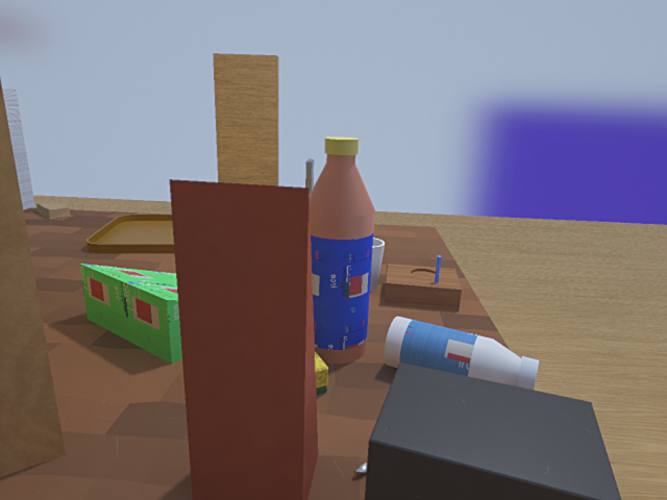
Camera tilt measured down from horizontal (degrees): 18 degrees
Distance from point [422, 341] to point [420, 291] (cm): 16 centimeters
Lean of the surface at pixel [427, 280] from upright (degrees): 85 degrees
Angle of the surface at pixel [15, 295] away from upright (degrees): 0 degrees
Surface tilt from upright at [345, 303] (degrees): 0 degrees
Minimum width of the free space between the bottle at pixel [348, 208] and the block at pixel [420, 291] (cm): 9 centimeters
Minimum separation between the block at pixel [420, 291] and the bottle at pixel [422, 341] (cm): 11 centimeters
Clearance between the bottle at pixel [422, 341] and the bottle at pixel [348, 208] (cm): 3 centimeters
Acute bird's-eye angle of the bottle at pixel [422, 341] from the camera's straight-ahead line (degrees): 64 degrees
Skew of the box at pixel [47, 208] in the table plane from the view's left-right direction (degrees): 43 degrees
